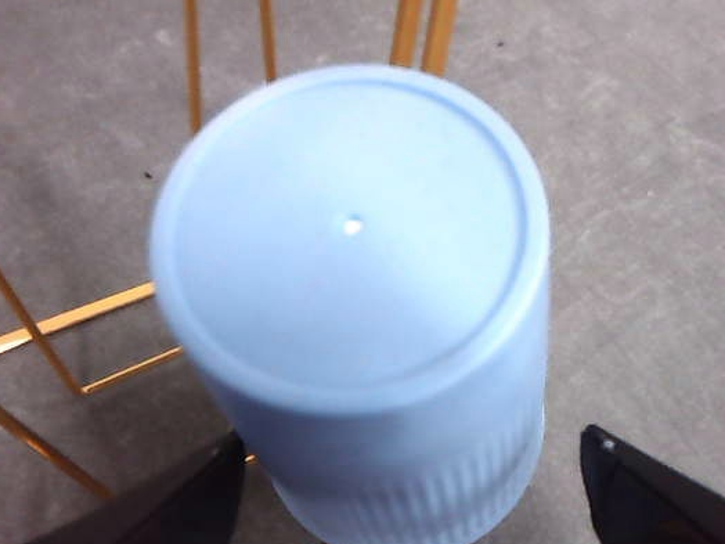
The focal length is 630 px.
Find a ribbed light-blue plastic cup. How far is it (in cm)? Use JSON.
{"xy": [353, 238], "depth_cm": 8.8}
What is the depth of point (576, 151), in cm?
33.8
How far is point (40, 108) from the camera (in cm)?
29.9
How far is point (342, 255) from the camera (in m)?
0.087
